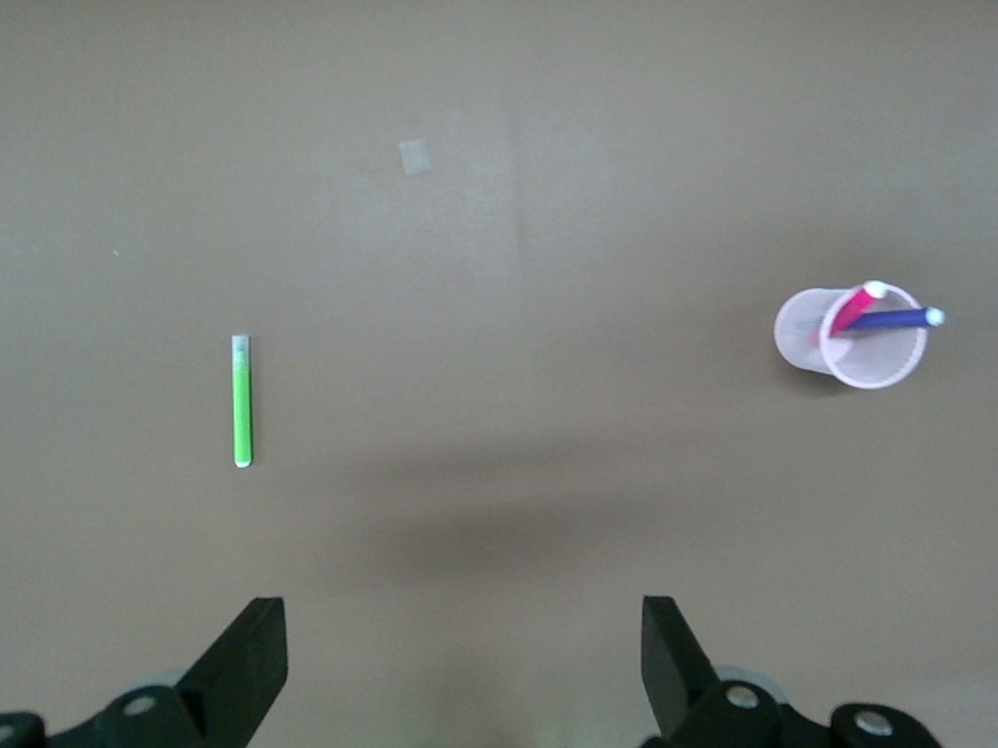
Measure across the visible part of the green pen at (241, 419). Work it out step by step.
Actual span ~ 13.3 cm
Edge pixels: (240, 335), (243, 466)
Span in pixels = sqrt((243 - 240)**2 + (466 - 335)**2) = 131 px
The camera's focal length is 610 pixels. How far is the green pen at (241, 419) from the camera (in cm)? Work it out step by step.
Depth = focal length * actual span / span in pixels = 610 * 13.3 / 131 = 61.9 cm
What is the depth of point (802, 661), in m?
0.660
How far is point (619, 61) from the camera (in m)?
0.574
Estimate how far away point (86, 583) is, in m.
0.631
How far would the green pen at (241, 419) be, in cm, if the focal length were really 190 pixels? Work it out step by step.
Depth = focal length * actual span / span in pixels = 190 * 13.3 / 131 = 19.3 cm
